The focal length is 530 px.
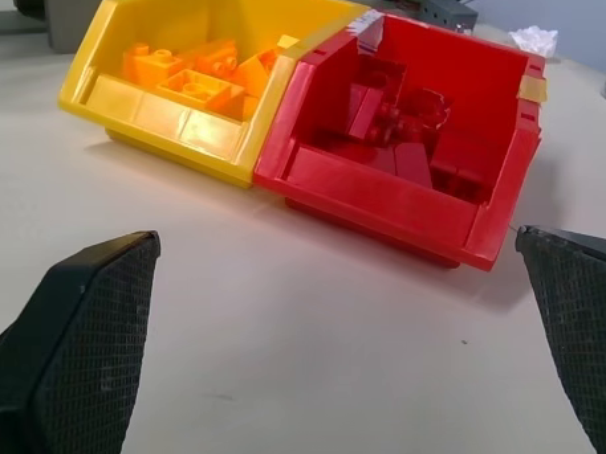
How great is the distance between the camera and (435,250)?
0.235m

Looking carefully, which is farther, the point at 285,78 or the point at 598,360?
the point at 285,78

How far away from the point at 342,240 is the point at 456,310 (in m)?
0.064

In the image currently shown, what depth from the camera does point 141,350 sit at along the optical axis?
0.090m

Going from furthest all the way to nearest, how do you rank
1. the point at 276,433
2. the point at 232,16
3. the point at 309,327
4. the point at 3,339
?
the point at 232,16 > the point at 309,327 > the point at 276,433 > the point at 3,339

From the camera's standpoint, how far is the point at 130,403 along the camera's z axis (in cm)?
8.3

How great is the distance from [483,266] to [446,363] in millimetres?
46

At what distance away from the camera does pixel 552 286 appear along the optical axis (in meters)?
0.093

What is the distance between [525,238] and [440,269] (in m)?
0.162

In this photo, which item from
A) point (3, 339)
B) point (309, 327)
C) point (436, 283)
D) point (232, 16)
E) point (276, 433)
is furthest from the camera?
point (232, 16)

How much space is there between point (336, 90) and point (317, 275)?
0.104 meters

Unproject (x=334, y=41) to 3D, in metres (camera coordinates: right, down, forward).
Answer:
(0.017, -0.101, 0.283)

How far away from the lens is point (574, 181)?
0.367 m

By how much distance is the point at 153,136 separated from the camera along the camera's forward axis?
0.259 m

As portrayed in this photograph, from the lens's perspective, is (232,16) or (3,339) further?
(232,16)

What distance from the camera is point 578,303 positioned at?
84mm

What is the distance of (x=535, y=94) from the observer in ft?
0.888

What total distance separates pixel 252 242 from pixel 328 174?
4.9 cm

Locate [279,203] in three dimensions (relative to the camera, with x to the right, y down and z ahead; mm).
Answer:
(-13, -13, 282)

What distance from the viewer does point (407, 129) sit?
30.5 centimetres

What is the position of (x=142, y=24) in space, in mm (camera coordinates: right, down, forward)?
(-90, -115, 290)

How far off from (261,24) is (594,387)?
1.095 feet
